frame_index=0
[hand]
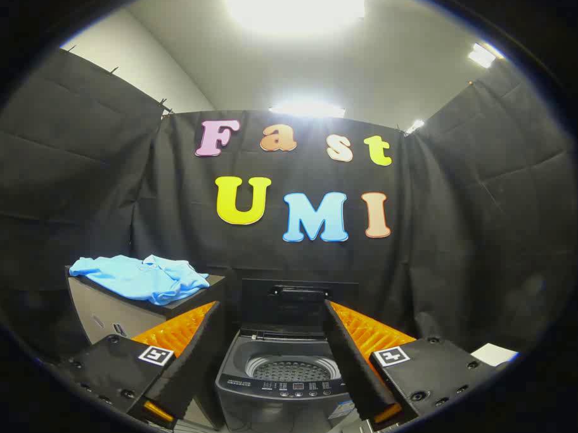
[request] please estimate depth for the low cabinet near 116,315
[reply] 27.1 cm
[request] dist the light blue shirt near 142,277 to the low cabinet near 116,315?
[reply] 12.6 cm
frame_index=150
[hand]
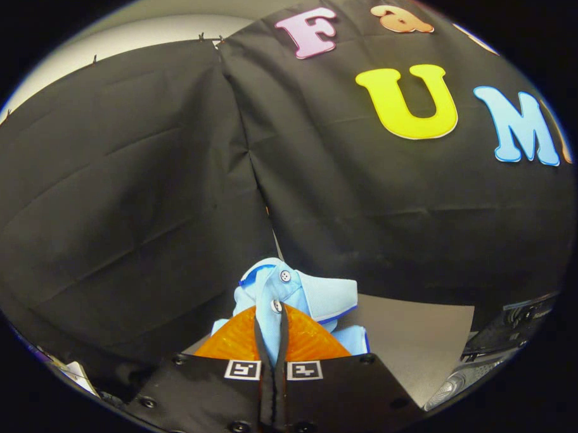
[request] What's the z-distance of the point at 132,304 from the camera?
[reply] 49.4 cm
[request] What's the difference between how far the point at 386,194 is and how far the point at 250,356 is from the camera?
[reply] 58.8 cm
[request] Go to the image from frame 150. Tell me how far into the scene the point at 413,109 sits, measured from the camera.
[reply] 49.2 cm
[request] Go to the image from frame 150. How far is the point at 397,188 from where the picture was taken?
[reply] 63.3 cm
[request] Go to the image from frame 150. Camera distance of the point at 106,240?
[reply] 44.5 cm
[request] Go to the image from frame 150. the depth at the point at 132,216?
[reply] 50.9 cm
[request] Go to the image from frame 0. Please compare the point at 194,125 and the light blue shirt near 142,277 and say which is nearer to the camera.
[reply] the light blue shirt near 142,277
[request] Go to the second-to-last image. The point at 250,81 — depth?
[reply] 223.7 cm
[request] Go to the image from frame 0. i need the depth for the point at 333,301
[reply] 55.2 cm
